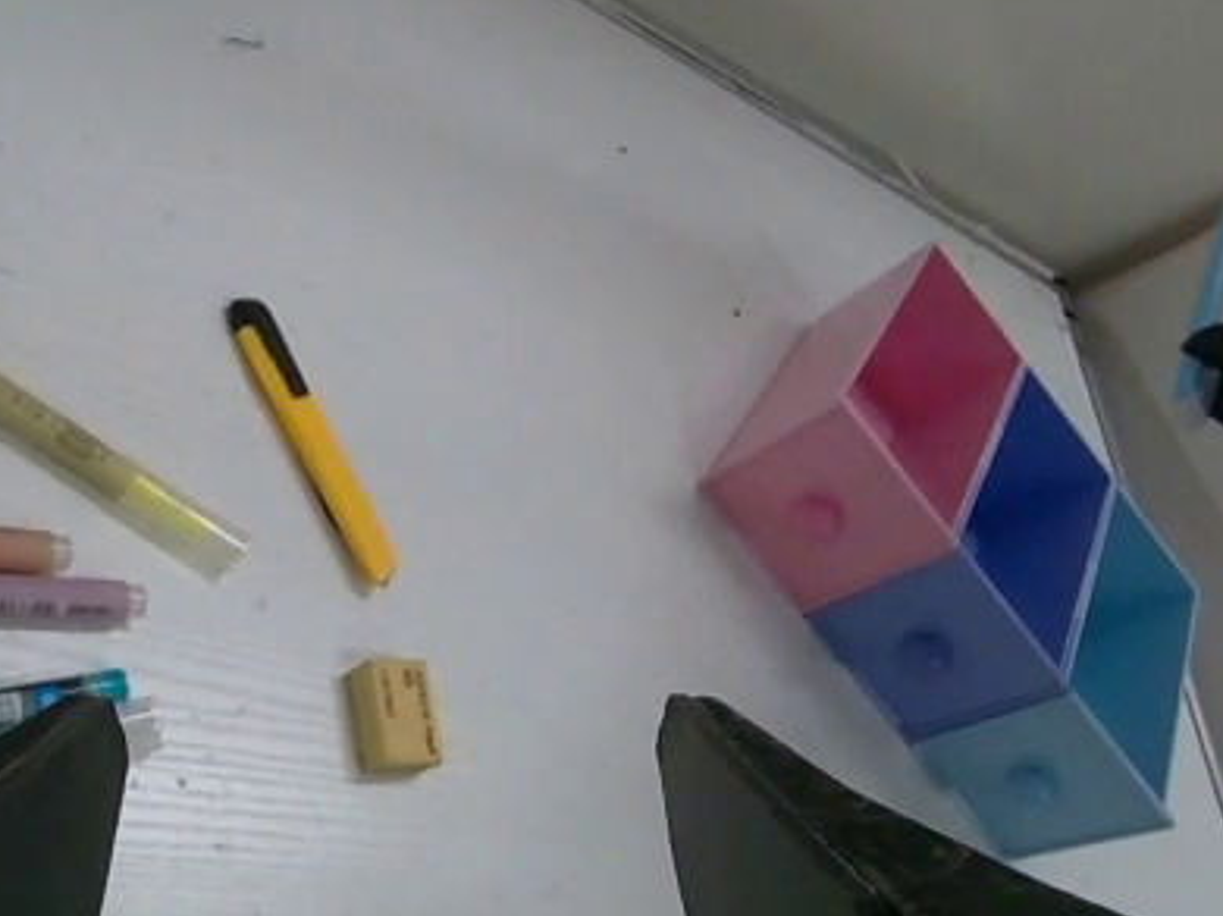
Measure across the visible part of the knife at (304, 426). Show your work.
Real span ~ 10.4 cm
Edges: (236, 299), (387, 581)
Span in the image = sqrt((387 - 236)**2 + (581 - 299)**2) = 320 px
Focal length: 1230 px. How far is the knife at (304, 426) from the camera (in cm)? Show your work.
Depth = focal length * real span / span in the image = 1230 * 10.4 / 320 = 40.0 cm
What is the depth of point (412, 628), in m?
0.394
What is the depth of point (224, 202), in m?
0.414
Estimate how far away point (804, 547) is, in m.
0.502
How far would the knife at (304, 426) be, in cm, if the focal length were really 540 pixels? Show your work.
Depth = focal length * real span / span in the image = 540 * 10.4 / 320 = 17.6 cm
